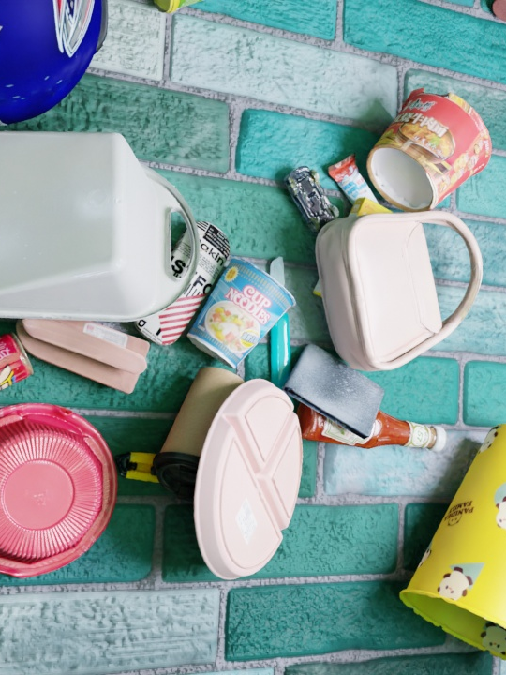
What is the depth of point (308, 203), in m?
1.08
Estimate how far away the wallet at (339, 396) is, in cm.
106.6
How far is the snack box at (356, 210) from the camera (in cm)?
111.7
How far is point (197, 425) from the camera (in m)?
0.95
